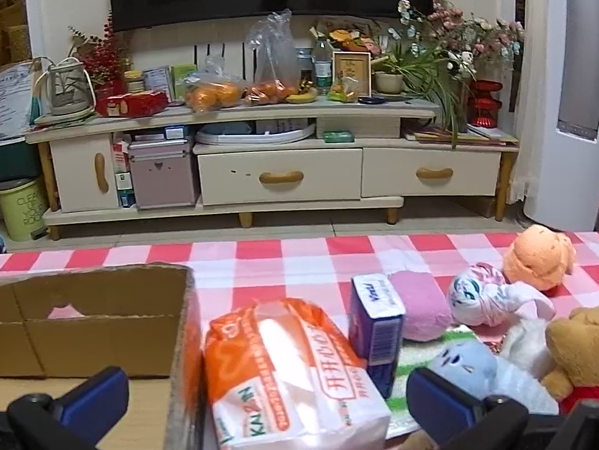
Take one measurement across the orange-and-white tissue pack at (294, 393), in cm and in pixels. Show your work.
True span: about 9.8 cm
Edges: (206, 393), (380, 394)
Span in pixels = sqrt((380 - 206)^2 + (394 - 393)^2) = 174 px
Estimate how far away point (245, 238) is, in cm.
139.8
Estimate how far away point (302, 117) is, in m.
1.28
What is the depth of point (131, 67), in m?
1.41
